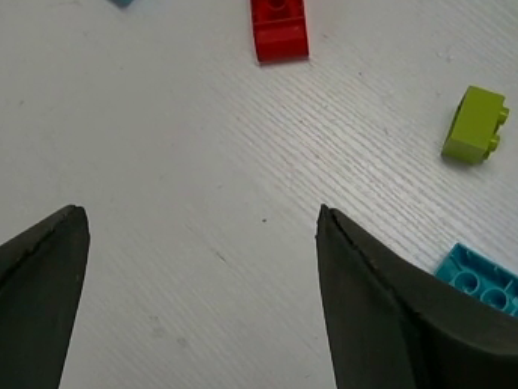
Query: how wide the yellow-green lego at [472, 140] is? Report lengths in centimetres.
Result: Roughly 2.2 centimetres.
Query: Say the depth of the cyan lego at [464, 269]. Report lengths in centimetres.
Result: Roughly 30.7 centimetres.
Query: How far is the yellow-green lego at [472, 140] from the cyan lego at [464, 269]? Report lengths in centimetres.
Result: Roughly 6.7 centimetres.
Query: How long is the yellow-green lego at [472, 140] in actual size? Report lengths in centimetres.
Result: Roughly 4.0 centimetres.
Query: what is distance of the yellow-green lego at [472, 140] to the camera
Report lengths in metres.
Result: Roughly 0.303 metres.
